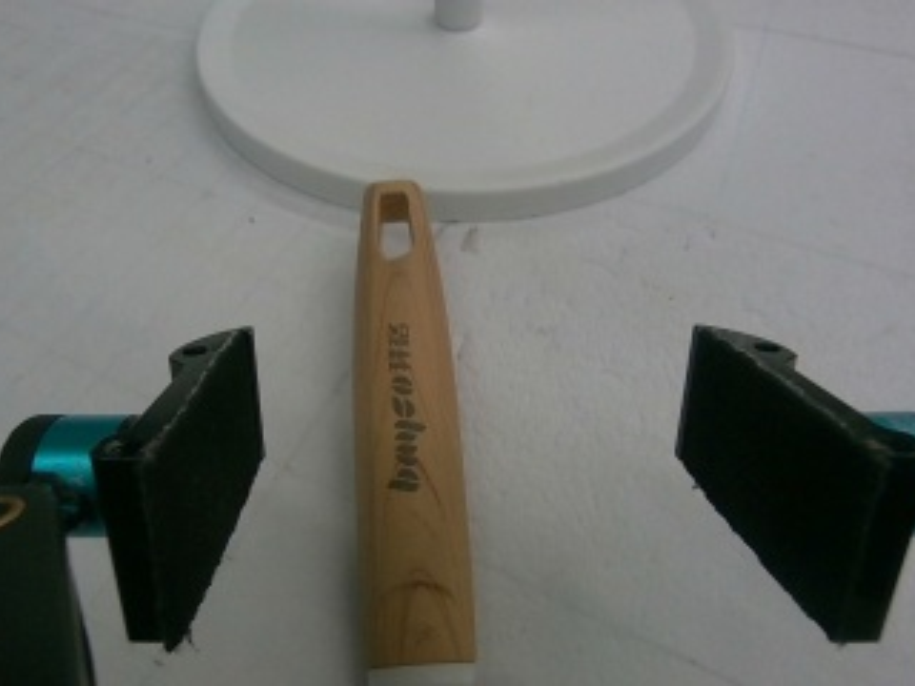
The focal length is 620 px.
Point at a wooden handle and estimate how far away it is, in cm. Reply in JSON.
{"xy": [416, 573], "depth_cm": 11.6}
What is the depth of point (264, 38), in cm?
24.3
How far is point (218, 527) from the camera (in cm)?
8.2
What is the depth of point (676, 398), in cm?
15.7
